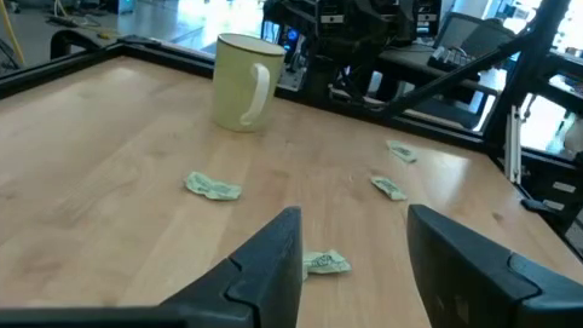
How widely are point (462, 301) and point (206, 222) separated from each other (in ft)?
1.03

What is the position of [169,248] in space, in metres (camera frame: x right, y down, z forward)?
(-0.097, 0.068, 0.325)

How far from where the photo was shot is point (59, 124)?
0.46 meters

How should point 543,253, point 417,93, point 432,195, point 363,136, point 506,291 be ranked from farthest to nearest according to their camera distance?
1. point 417,93
2. point 363,136
3. point 432,195
4. point 543,253
5. point 506,291

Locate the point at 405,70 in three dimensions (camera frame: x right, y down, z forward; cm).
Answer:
(33.5, -27.3, 111.6)

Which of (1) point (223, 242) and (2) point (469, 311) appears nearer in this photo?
(2) point (469, 311)

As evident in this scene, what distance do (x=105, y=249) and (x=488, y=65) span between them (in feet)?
2.27

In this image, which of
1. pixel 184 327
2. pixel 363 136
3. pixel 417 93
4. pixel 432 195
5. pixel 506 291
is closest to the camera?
pixel 184 327

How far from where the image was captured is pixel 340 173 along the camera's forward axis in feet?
1.69

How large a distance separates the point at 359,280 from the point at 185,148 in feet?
0.85

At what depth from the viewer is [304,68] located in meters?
0.73

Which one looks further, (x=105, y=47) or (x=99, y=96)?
(x=105, y=47)

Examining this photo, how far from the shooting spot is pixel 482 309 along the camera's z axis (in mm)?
67

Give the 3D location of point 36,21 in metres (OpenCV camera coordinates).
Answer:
(-2.032, -1.146, 3.200)

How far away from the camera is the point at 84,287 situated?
10.78 inches

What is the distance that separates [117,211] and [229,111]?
224 mm

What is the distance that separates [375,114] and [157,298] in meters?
0.55

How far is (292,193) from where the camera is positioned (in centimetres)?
44.6

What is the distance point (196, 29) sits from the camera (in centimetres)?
366.5

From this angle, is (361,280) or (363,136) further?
(363,136)

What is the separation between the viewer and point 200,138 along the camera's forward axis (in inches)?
20.04

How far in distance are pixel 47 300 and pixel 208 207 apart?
15.3cm

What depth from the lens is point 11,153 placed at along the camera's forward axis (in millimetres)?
389
